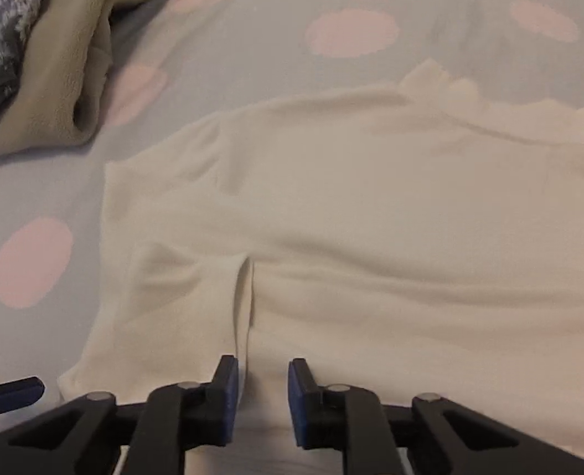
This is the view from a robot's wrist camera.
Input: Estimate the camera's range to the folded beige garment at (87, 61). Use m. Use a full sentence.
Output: The folded beige garment at (87, 61) is at a depth of 0.274 m.
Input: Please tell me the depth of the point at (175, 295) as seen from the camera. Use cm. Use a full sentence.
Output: The z-distance from the camera to the point at (175, 295) is 19.0 cm.
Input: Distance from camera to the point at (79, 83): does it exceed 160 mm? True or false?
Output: true
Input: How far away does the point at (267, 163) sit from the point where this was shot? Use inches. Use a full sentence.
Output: The point at (267, 163) has a depth from the camera of 9.6 in.
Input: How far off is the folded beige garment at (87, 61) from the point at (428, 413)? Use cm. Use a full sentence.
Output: distance from the point at (428, 413) to the folded beige garment at (87, 61) is roughly 32.0 cm
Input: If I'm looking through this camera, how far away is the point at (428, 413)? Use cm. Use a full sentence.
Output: The point at (428, 413) has a depth from the camera of 8.4 cm.
